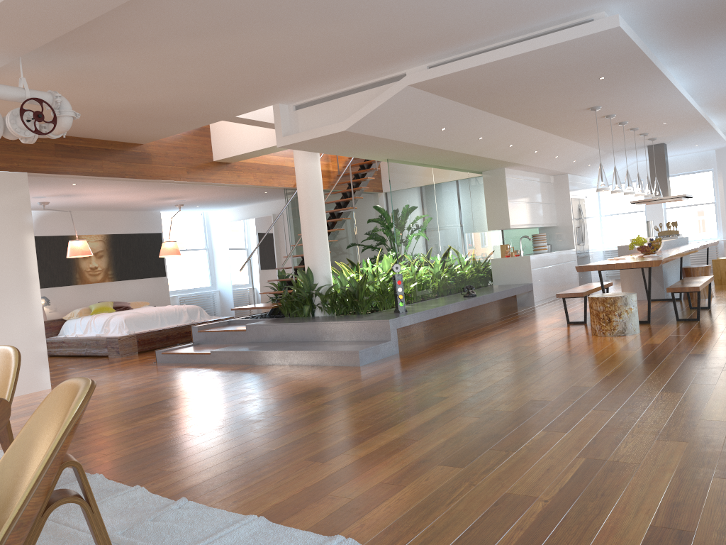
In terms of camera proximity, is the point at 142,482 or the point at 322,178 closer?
the point at 142,482

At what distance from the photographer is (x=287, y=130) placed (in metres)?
6.56

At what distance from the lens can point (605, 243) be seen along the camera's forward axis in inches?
566

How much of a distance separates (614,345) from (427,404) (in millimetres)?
2415

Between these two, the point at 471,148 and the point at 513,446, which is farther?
the point at 471,148

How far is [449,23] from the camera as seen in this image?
470 centimetres

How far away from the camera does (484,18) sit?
4.66m

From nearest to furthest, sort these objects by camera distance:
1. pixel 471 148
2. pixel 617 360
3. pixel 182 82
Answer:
1. pixel 617 360
2. pixel 182 82
3. pixel 471 148

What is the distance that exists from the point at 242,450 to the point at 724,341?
4245 millimetres

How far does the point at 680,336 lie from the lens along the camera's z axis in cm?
589

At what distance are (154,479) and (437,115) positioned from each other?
15.4 ft

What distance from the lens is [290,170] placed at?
10007 mm

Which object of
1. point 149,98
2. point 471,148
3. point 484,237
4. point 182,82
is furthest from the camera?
point 484,237

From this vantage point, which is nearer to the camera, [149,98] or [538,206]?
[149,98]

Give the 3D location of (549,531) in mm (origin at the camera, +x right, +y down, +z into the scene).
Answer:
(656, 912, 2218)

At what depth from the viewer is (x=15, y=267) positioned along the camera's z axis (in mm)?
6399

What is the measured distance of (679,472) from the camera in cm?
262

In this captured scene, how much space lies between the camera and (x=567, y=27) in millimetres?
4967

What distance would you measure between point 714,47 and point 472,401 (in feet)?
14.5

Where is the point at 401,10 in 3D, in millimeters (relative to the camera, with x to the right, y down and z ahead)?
(268, -1814, 4353)

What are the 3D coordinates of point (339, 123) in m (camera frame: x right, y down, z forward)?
(-0.23, -1.44, 6.07)

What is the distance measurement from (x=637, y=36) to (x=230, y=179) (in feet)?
18.5

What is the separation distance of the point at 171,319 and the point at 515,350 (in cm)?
588
